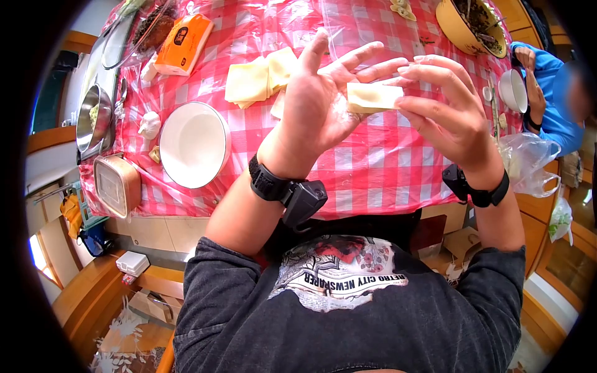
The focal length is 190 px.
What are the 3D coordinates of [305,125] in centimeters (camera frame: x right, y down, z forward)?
(-1.3, -6.0, 18.6)

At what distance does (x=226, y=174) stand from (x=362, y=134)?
0.245 m

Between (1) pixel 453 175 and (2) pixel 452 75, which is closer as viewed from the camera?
(2) pixel 452 75

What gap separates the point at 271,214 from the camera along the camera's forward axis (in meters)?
0.255

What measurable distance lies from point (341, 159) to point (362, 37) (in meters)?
0.230

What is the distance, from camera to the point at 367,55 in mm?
188

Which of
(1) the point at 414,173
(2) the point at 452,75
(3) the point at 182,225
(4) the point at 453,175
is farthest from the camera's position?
(3) the point at 182,225

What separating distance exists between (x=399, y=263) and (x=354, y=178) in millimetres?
181

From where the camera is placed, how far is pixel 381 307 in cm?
20.6

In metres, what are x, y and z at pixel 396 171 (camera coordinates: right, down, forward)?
(0.147, -0.026, 0.333)

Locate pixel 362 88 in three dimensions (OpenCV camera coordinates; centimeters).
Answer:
(5.0, -10.9, 19.0)

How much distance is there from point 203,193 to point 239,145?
117 millimetres

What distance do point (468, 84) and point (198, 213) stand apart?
0.455m

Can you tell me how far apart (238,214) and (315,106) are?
17.2 cm

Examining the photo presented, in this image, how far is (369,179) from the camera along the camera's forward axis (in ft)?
1.095

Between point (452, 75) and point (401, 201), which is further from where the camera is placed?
point (401, 201)

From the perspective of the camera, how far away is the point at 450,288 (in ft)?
0.670

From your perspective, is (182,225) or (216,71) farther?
(182,225)

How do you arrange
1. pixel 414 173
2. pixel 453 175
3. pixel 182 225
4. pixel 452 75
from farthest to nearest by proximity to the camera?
pixel 182 225, pixel 414 173, pixel 453 175, pixel 452 75

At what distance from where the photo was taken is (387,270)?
298 mm

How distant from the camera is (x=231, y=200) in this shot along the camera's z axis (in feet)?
0.813

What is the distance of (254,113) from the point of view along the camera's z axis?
289mm

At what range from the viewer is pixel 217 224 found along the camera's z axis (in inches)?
10.35
